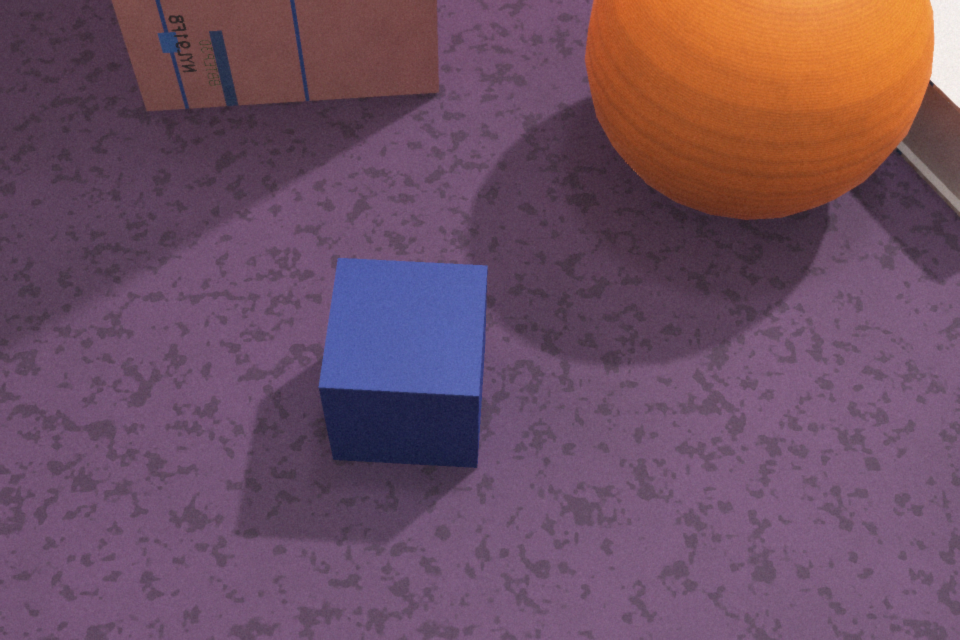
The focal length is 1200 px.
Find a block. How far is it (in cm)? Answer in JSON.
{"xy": [405, 362], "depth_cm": 19.5}
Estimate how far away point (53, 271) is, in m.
0.23
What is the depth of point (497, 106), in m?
0.26
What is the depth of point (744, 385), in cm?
22.3
